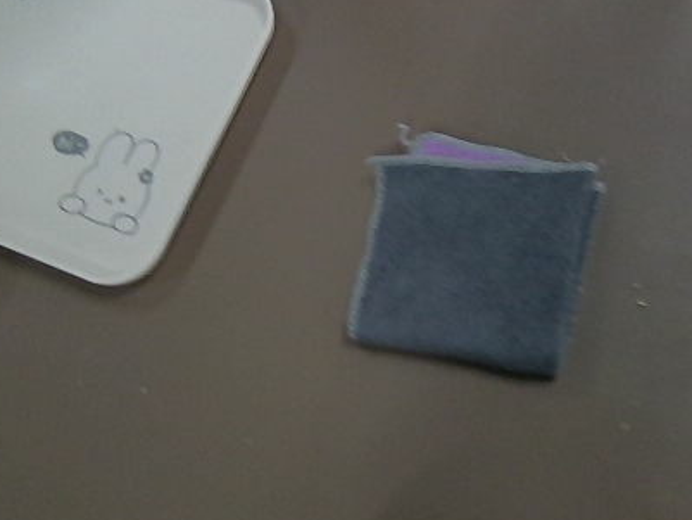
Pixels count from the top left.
Prompt: How much distance separates the camera from the spot at [223, 204]?
(A) 20.0 inches (B) 11.0 inches
Response: A

Prompt: Distance of the spot at [615, 232] from camera < 37 inches?
(A) No (B) Yes
Response: B

Prompt: Let me know whether the spot at [104, 475] is farther from the camera than 10 inches.
(A) Yes (B) No
Response: A

Prompt: Estimate the camera's range to the spot at [135, 12].
(A) 3.6 inches (B) 12.1 inches (C) 22.3 inches (D) 6.6 inches
Response: C

